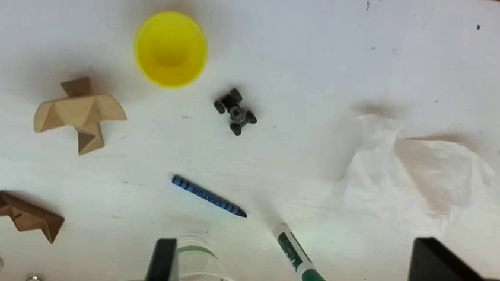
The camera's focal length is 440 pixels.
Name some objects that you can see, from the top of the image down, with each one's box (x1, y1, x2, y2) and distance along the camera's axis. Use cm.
1. yellow cup: [134, 11, 207, 88]; 37.7 cm
2. brown geometric block: [34, 78, 126, 155]; 34.9 cm
3. white crumpled tissue: [336, 115, 495, 236]; 43.5 cm
4. blue crayon: [172, 175, 247, 218]; 41.8 cm

